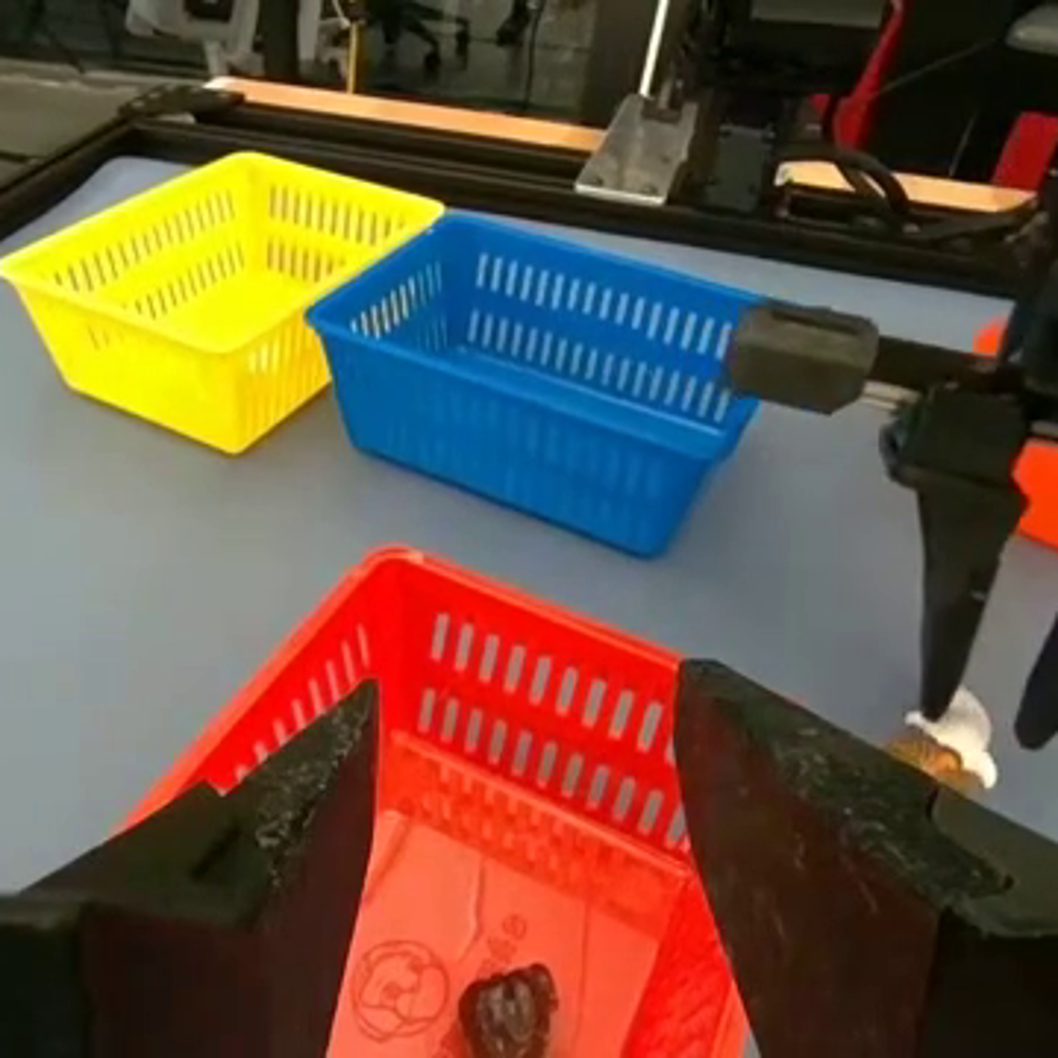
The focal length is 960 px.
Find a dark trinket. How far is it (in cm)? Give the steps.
Location: (504, 1012)
Edges: (459, 1010), (553, 1010)
Size in pixels = 553 - 459 = 94 px
Actual size ≈ 2.1 cm
Distance from the camera = focal length × actual size / size in pixels = 960 × 2.1 / 94 = 21.4 cm
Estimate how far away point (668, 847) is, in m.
0.236
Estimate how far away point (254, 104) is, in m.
0.628
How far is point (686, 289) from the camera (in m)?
0.364
